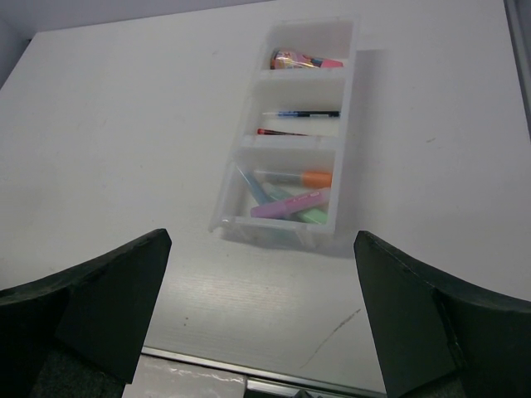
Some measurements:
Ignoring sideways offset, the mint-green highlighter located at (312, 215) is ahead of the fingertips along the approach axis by 0.189 meters.
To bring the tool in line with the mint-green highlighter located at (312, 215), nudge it right.
